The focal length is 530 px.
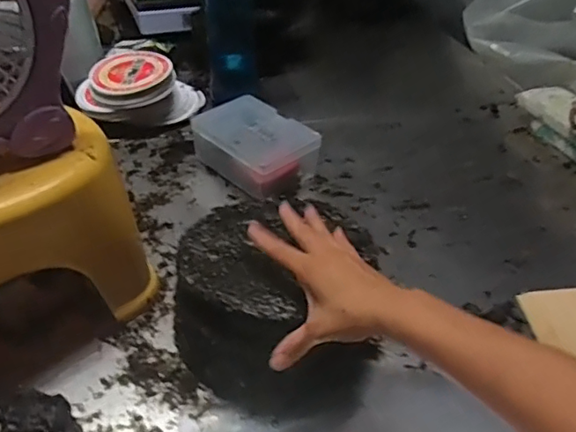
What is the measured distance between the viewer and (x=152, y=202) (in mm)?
785

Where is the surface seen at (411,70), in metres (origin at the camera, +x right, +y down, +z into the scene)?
(0.351, -0.413, 1.512)

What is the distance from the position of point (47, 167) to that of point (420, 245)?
48.2cm

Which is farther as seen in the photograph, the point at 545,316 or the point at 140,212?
the point at 140,212

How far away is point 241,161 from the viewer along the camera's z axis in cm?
76.7

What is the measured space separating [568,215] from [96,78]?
820mm

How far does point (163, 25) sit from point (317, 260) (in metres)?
0.954

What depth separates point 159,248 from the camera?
71.2 centimetres

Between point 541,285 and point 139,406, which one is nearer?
point 139,406

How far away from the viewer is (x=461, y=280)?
0.693m

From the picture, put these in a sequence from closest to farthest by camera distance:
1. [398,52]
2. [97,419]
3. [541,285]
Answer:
[97,419], [541,285], [398,52]

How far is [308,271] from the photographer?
0.458 metres

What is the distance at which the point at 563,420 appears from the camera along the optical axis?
309 mm

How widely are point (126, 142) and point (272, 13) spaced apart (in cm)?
41.2

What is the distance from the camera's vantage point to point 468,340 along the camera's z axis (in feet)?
1.196

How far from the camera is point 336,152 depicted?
0.930 m

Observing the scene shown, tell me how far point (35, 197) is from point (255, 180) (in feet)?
1.128

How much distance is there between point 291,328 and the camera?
475 millimetres

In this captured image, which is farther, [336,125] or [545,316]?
[336,125]

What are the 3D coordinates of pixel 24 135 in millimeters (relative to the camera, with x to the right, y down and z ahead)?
(-250, -76, 506)

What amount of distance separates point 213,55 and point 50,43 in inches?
21.74

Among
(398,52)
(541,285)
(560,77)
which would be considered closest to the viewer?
(541,285)

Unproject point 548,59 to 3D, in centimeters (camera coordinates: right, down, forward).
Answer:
(64.0, -38.5, 131.3)
